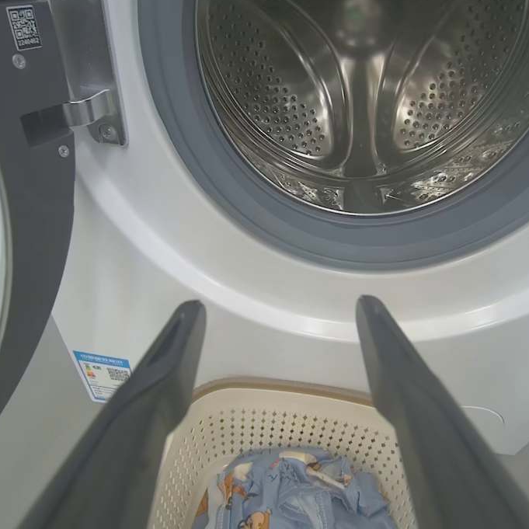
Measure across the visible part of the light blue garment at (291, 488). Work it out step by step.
Real span ≈ 18.7 cm
Edge pixels: (208, 488), (377, 488)
Apparent span = 377 - 208 = 169 px
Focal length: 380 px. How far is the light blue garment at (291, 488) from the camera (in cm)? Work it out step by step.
Distance = focal length * real span / apparent span = 380 * 18.7 / 169 = 42.0 cm
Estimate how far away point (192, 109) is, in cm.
26.4
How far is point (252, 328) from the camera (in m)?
0.374
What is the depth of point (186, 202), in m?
0.310
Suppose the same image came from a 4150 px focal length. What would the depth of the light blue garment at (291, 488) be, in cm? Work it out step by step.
Distance = focal length * real span / apparent span = 4150 * 18.7 / 169 = 459.2 cm
